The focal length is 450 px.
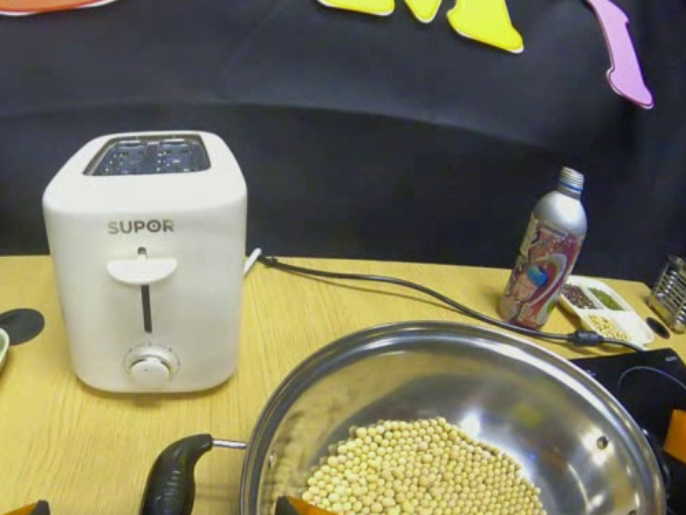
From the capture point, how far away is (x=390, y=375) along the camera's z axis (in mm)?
276

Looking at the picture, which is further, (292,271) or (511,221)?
(511,221)

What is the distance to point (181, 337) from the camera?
0.24 m

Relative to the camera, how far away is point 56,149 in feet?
1.48

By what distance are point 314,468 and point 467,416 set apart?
0.409 ft

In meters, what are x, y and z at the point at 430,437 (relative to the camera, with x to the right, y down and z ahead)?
(0.068, 0.130, 0.274)

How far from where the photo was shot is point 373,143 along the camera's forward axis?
0.59 metres

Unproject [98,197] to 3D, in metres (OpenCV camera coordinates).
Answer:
(-0.123, -0.040, 0.201)

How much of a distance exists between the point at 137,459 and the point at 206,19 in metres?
0.53

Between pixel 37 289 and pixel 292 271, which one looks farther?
pixel 292 271

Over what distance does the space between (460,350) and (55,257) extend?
0.864 ft

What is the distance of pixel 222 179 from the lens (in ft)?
0.81

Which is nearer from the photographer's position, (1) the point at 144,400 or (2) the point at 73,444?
(2) the point at 73,444

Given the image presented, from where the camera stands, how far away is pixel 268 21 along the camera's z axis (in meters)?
0.48

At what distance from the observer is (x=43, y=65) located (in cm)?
39.9

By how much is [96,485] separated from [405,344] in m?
0.21

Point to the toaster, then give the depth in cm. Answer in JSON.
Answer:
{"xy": [146, 261], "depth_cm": 21.0}

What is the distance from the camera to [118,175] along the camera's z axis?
23.5cm

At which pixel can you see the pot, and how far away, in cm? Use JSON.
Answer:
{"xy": [461, 401], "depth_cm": 29.4}
